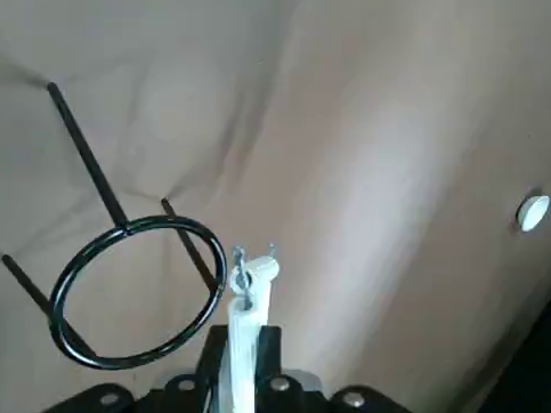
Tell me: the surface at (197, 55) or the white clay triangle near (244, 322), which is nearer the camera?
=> the white clay triangle near (244, 322)
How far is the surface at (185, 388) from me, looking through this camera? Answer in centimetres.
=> around 10.8 centimeters
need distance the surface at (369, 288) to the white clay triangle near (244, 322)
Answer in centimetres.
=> around 44.4 centimeters
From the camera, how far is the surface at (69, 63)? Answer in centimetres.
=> around 24.7 centimeters
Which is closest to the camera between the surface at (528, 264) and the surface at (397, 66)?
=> the surface at (397, 66)
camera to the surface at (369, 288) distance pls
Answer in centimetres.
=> around 56.3 centimeters
